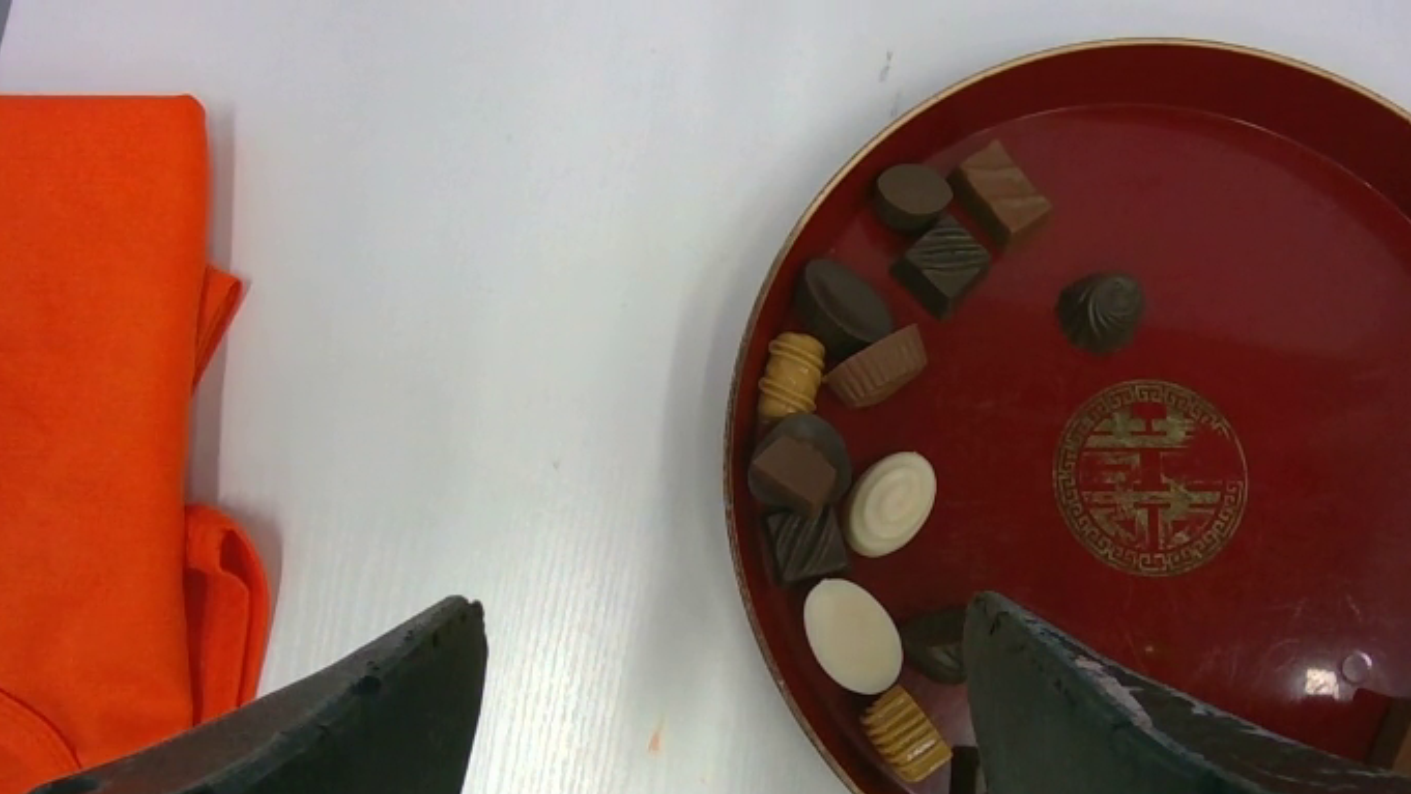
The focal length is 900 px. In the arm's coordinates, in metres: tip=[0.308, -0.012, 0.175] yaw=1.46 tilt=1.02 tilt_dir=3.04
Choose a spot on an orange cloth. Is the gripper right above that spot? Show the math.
Orange cloth: pixel (56, 596)
Spot straight below the gripper: (728, 620)
Offset right in the picture ~ -0.220 m
Offset up in the picture ~ 0.008 m
Picture right, in the arm's axes = (cos(yaw), sin(yaw)) = (cos(1.46), sin(1.46)) = (0.111, 0.994)
Picture up, in the arm's axes = (-sin(yaw), cos(yaw)) = (-0.994, 0.111)
Move = offset right * picture right + offset up * picture up = -0.220 * (0.111, 0.994) + 0.008 * (-0.994, 0.111) = (-0.032, -0.218) m
Goal = tip + move = (0.308, -0.012) + (-0.032, -0.218) = (0.276, -0.230) m
Distance to move = sqrt((-0.032)**2 + (-0.218)**2) = 0.220 m
Lined up (within 0.02 m)? 0.220 >= 0.02, so no
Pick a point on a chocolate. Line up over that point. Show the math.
Chocolate: pixel (941, 268)
Spot straight below the gripper: (728, 620)
Offset right in the picture ~ 0.074 m
Offset up in the picture ~ 0.120 m
Picture right, in the arm's axes = (cos(yaw), sin(yaw)) = (cos(1.46), sin(1.46)) = (0.111, 0.994)
Picture up, in the arm's axes = (-sin(yaw), cos(yaw)) = (-0.994, 0.111)
Move = offset right * picture right + offset up * picture up = 0.074 * (0.111, 0.994) + 0.120 * (-0.994, 0.111) = (-0.111, 0.087) m
Goal = tip + move = (0.308, -0.012) + (-0.111, 0.087) = (0.197, 0.075) m
Distance to move = sqrt((-0.111)**2 + 0.087**2) = 0.141 m
Lined up before the move (within 0.02 m)? 0.141 >= 0.02, so no
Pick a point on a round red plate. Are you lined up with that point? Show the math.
Round red plate: pixel (1271, 496)
Spot straight below the gripper: (728, 620)
Offset right in the picture ~ 0.192 m
Offset up in the picture ~ 0.043 m
Picture right, in the arm's axes = (cos(yaw), sin(yaw)) = (cos(1.46), sin(1.46)) = (0.111, 0.994)
Picture up, in the arm's axes = (-sin(yaw), cos(yaw)) = (-0.994, 0.111)
Move = offset right * picture right + offset up * picture up = 0.192 * (0.111, 0.994) + 0.043 * (-0.994, 0.111) = (-0.021, 0.196) m
Goal = tip + move = (0.308, -0.012) + (-0.021, 0.196) = (0.287, 0.184) m
Distance to move = sqrt((-0.021)**2 + 0.196**2) = 0.197 m
Lined up (within 0.02 m)? 0.197 >= 0.02, so no
